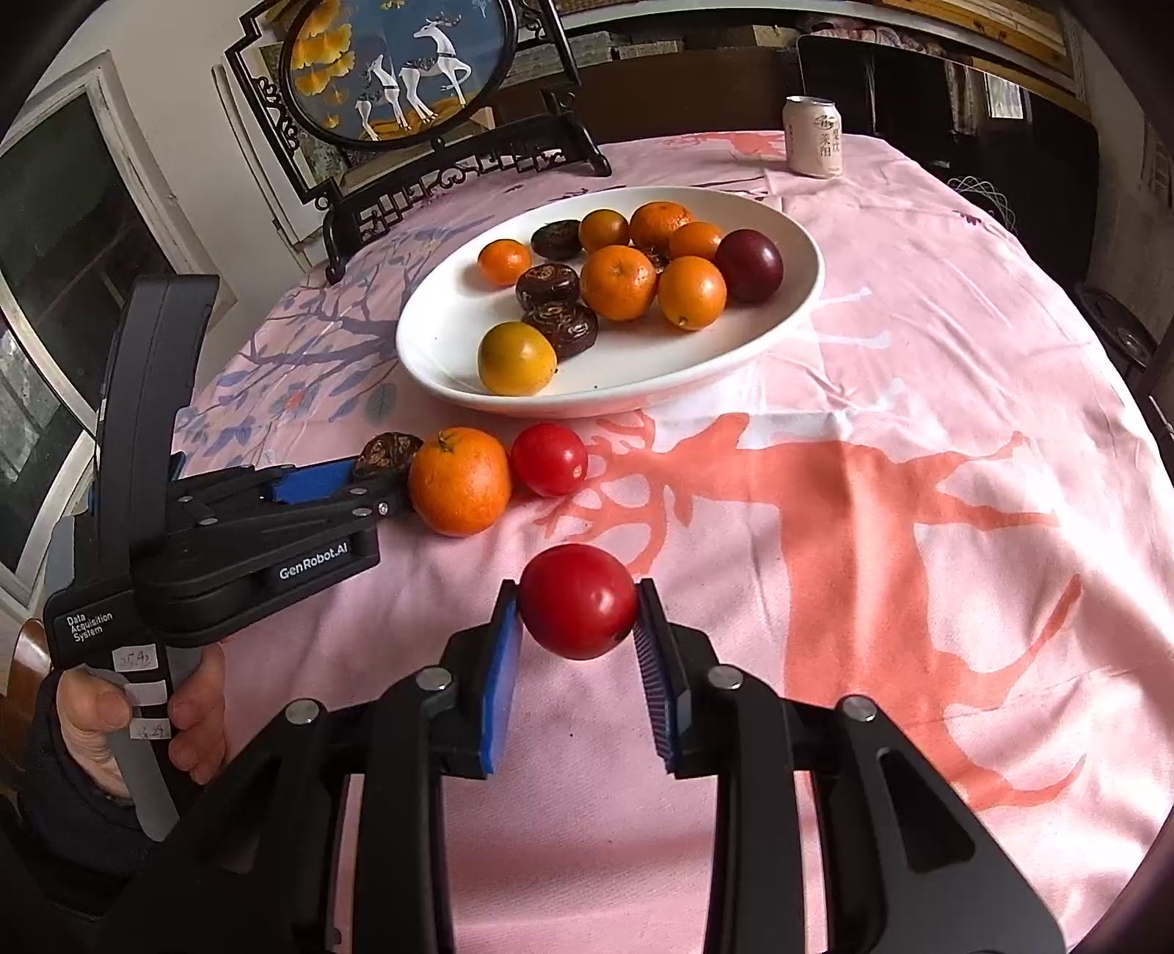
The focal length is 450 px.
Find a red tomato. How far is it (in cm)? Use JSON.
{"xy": [577, 599], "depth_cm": 10.3}
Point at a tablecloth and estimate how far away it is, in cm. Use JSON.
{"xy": [917, 456], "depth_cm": 14.2}
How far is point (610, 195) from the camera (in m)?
0.312
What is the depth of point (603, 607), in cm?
10.4
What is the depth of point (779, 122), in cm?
76.9
